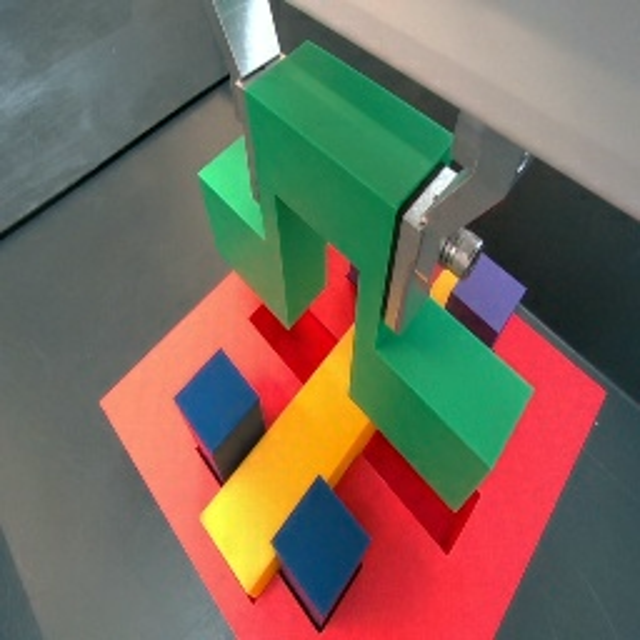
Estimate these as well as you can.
For this image, is pixel 26,293 less than 7 inches away from the camera? (yes/no)
Answer: No.
So how far away from us is pixel 606,58 in this picture (inches)? A rough figure will do.
Answer: 2
Where along the depth axis is pixel 261,601, counting from the camera (inches)? A rough figure will do.
Answer: 8
closer one? pixel 38,301 / pixel 311,251
Answer: pixel 311,251
